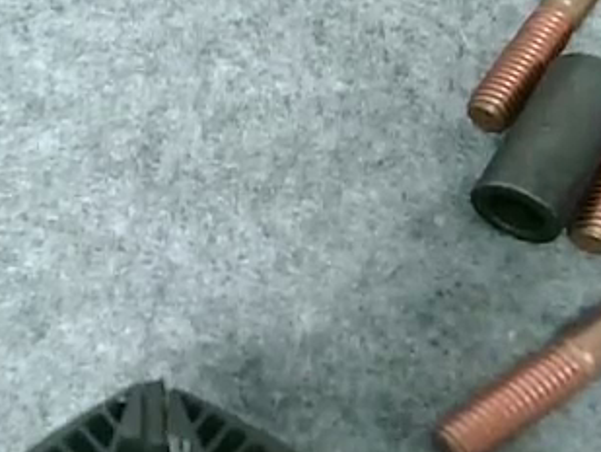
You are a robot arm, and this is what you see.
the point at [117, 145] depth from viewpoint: 0.178 m.
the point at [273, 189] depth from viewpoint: 0.177 m.
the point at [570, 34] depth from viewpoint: 0.189 m.
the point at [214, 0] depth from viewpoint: 0.193 m.
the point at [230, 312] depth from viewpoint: 0.166 m.
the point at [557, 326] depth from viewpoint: 0.171 m.
